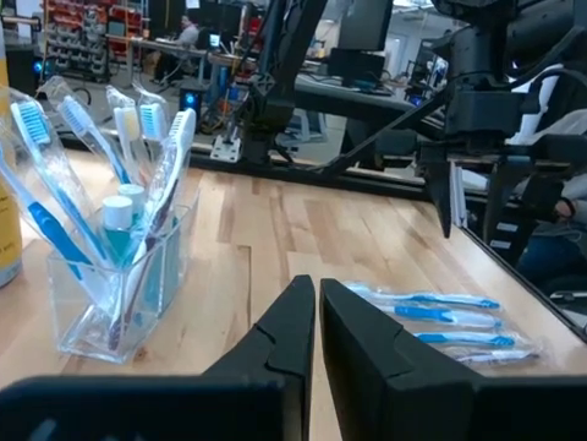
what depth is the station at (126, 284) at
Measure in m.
0.284

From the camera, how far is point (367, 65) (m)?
1.316

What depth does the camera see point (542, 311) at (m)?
0.506

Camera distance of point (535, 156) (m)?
0.378

